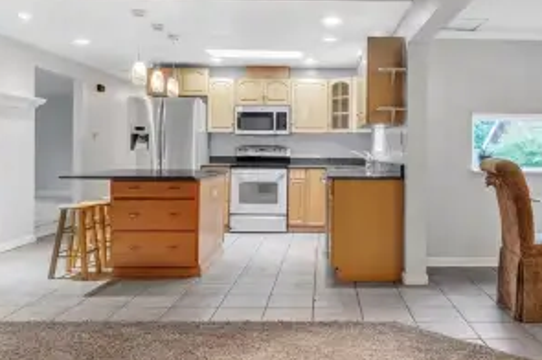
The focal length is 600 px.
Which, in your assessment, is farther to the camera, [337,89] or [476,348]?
[337,89]

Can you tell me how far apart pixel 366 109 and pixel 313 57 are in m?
2.25

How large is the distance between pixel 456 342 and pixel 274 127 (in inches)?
204

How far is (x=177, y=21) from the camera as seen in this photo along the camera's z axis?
16.8 feet

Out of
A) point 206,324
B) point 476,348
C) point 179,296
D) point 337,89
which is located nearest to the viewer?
point 476,348

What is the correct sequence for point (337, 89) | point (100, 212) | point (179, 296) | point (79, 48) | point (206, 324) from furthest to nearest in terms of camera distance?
point (337, 89) > point (79, 48) > point (100, 212) > point (179, 296) > point (206, 324)

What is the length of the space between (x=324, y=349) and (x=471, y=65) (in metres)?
3.43

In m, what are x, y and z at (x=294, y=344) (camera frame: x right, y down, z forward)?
(0.14, 0.86, 3.19)

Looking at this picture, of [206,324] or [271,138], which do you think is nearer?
[206,324]

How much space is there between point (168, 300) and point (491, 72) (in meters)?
3.52

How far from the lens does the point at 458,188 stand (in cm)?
546

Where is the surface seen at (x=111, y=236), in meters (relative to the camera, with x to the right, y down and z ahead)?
(-1.26, 0.44, 4.99)

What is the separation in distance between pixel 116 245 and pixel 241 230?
9.30 feet

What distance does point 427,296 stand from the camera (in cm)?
427

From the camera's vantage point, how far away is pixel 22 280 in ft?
16.3

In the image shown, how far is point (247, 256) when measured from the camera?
19.7 feet

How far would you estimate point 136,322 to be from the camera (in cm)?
368

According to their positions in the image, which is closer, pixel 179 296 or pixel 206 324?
pixel 206 324

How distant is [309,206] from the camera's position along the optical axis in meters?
7.63

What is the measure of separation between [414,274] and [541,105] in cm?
216

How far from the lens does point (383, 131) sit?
21.7ft

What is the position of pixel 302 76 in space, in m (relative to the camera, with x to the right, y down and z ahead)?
(0.44, -1.41, 8.03)

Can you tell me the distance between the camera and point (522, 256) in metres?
3.49
